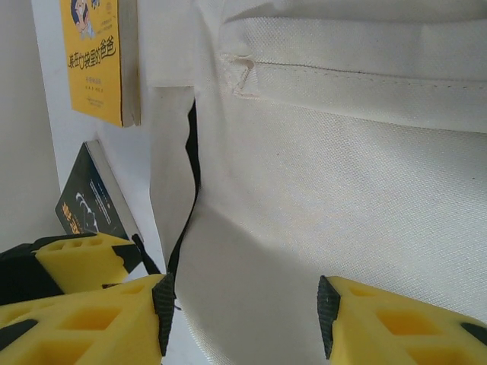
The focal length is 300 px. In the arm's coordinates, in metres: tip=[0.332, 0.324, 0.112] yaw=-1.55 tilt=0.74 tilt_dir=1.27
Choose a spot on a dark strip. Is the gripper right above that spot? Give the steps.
Dark strip: pixel (192, 144)
Spot straight below the gripper: (344, 222)
Offset right in the image: about -0.108 m
Offset up in the image: about 0.030 m
Image right, in the arm's axes = (cos(yaw), sin(yaw)) = (cos(-1.55), sin(-1.55)) = (0.021, -1.000)
Image up, in the arm's axes = (-sin(yaw), cos(yaw)) = (1.000, 0.021)
Move = offset right * image right + offset up * image up = -0.108 * (0.021, -1.000) + 0.030 * (1.000, 0.021) = (0.028, 0.109) m
Goal = tip + move = (0.332, 0.324) + (0.028, 0.109) = (0.360, 0.433) m
Distance to move = sqrt(0.028^2 + 0.109^2) = 0.113 m
Lined up (within 0.02 m)? 0.113 >= 0.02, so no
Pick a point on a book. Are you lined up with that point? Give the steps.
Book: pixel (92, 205)
Spot straight below the gripper: (344, 222)
Offset right in the image: about -0.342 m
Offset up in the image: about -0.071 m, ignoring height (the point only appears above the landing spot because of the viewpoint)
Image right, in the arm's axes = (cos(yaw), sin(yaw)) = (cos(-1.55), sin(-1.55)) = (0.021, -1.000)
Image up, in the arm's axes = (-sin(yaw), cos(yaw)) = (1.000, 0.021)
Move = offset right * image right + offset up * image up = -0.342 * (0.021, -1.000) + (-0.071) * (1.000, 0.021) = (-0.078, 0.341) m
Goal = tip + move = (0.332, 0.324) + (-0.078, 0.341) = (0.254, 0.665) m
Distance to move = sqrt((-0.078)^2 + 0.341^2) = 0.350 m
Lined up (within 0.02 m)? 0.350 >= 0.02, so no
